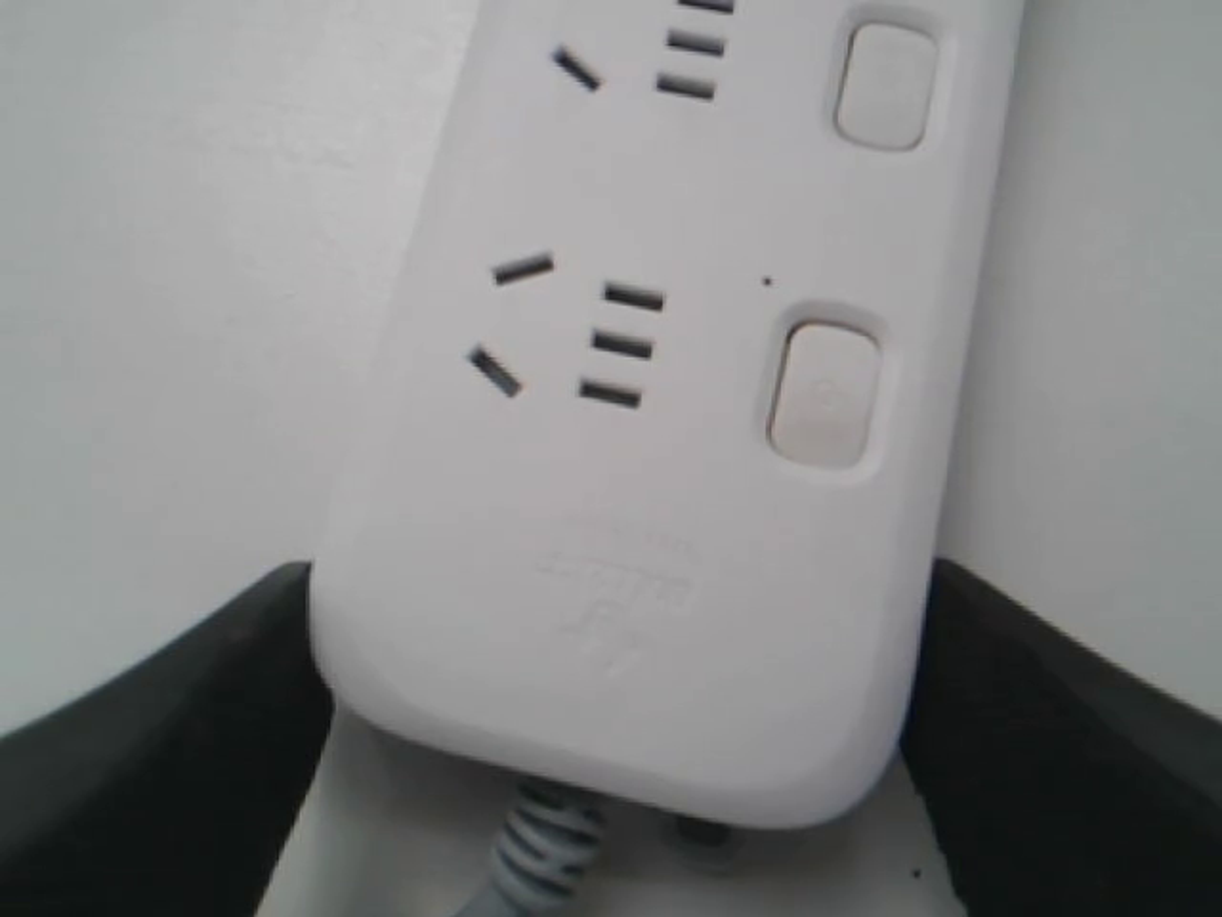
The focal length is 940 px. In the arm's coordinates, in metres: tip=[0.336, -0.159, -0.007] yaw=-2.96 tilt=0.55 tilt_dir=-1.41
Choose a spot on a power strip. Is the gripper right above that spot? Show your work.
Power strip: at (625, 554)
Spot straight below the gripper: (620, 666)
Error right in the image ≈ 0.000 m
Error up in the image ≈ 0.013 m
Image right, in the arm's axes = (cos(yaw), sin(yaw)) = (cos(-2.96), sin(-2.96)) = (-0.984, -0.181)
Image up, in the arm's axes = (-sin(yaw), cos(yaw)) = (0.181, -0.984)
Move = error right × image right + error up × image up = 0.000 × (-0.984, -0.181) + 0.013 × (0.181, -0.984) = (0.002, -0.013) m
Target = tip + move = (0.336, -0.159) + (0.002, -0.013) = (0.338, -0.172) m
Length of the move = √(0.002² + (-0.013)²) = 0.013 m
Lined up (within 0.02 m)? 0.013 < 0.02, so yes
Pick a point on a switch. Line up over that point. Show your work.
Switch: at (829, 367)
Spot straight below the gripper: (620, 666)
Error right in the image ≈ 0.025 m
Error up in the image ≈ 0.036 m
Image right, in the arm's axes = (cos(yaw), sin(yaw)) = (cos(-2.96), sin(-2.96)) = (-0.984, -0.181)
Image up, in the arm's axes = (-sin(yaw), cos(yaw)) = (0.181, -0.984)
Move = error right × image right + error up × image up = 0.025 × (-0.984, -0.181) + 0.036 × (0.181, -0.984) = (-0.018, -0.040) m
Target = tip + move = (0.336, -0.159) + (-0.018, -0.040) = (0.318, -0.199) m
Length of the move = √((-0.018)² + (-0.040)²) = 0.044 m
Lined up before moving (within 0.02 m)? 0.044 ≥ 0.02, so no
